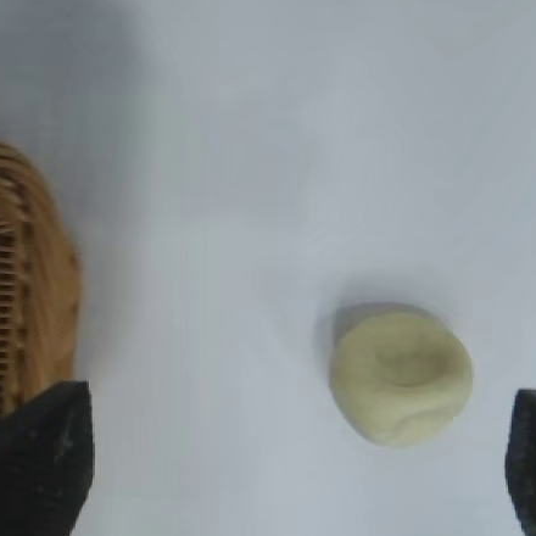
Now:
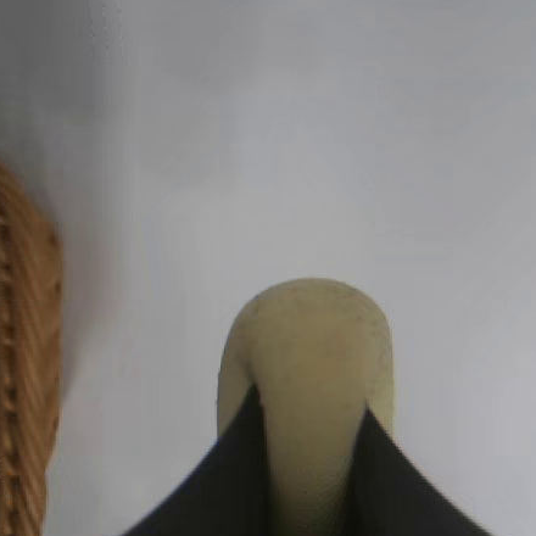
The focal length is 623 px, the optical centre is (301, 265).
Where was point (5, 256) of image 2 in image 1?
[25, 254]
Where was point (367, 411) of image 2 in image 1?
on the gripper
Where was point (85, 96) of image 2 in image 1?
[115, 128]
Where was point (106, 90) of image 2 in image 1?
[135, 121]
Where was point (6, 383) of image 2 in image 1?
[18, 388]
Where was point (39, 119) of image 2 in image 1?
[69, 150]
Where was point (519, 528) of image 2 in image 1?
out of view
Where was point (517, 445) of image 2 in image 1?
out of view
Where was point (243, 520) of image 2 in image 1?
on the gripper
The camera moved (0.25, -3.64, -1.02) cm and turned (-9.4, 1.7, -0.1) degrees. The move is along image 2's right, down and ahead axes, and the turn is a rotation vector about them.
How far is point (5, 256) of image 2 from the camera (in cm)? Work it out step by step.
Same point in image 1: (25, 254)
Lens distortion: small
Corrected for the turn = (25, 254) rotated by (9.4, -1.7, 0.1) degrees = (-2, 149)
Disparity in y = 149 - 256 = -107 px
Pixels from centre = 149 - 265 = -116 px
Depth = (focal length · move down - pixels from centre · move ahead) / disparity = (623 · (-3.64) - (-116) · (-1.02)) / (-107) = (-2267.72 - 118.32) / (-107) = -2386.04 / (-107) = 22.3 cm
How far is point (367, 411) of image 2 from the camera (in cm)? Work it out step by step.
Same point in image 1: it moves with the camera, so can't triangulate
Depth by eye ≈ 10.6 cm
